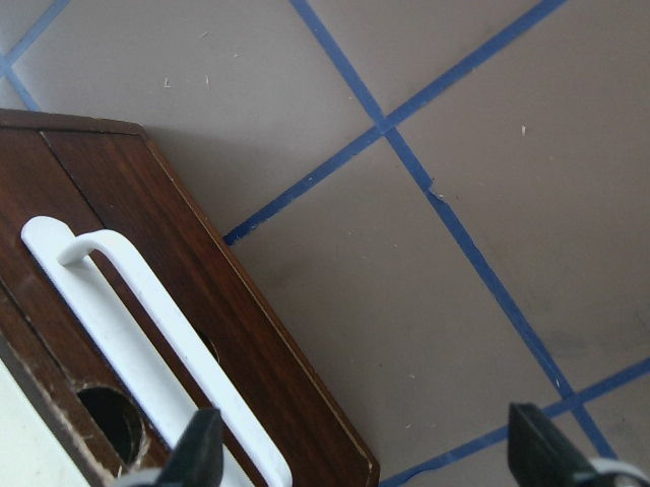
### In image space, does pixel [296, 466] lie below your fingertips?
yes

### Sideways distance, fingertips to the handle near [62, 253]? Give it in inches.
5.4in to the left

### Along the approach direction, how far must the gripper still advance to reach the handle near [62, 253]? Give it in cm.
6.7cm

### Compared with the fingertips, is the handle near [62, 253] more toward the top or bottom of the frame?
top

